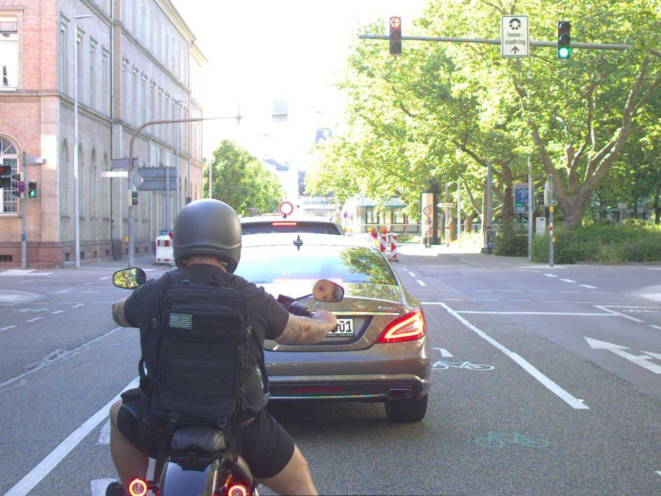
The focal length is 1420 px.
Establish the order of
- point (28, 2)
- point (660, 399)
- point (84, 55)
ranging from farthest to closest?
point (84, 55) > point (28, 2) > point (660, 399)

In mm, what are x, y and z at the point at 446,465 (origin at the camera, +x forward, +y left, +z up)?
(9028, -738, -1379)

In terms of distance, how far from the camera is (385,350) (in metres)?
9.68

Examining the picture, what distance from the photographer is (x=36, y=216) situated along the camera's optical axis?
4840 cm

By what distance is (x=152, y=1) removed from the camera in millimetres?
67773

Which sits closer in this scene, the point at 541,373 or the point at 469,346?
the point at 541,373

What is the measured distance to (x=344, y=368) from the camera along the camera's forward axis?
962 centimetres

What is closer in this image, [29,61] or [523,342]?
[523,342]

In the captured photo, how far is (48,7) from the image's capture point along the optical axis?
4828cm

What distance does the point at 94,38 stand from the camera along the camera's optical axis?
53821mm

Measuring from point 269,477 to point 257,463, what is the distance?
7.4 inches

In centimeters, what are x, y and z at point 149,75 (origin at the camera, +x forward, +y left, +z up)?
(6658, 853, 805)

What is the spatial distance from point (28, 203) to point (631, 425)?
1586 inches

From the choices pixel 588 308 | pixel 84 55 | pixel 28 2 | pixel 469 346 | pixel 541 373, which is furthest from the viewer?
pixel 84 55

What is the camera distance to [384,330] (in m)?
9.78

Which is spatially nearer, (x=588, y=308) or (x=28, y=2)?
(x=588, y=308)

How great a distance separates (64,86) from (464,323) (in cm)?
2963

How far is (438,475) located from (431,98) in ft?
226

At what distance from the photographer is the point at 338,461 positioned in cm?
913

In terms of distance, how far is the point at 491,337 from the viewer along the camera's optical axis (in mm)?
19272

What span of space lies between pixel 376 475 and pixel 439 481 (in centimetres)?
40

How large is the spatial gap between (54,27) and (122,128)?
11891mm

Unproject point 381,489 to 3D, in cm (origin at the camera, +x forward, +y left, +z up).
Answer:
(820, -29, -139)
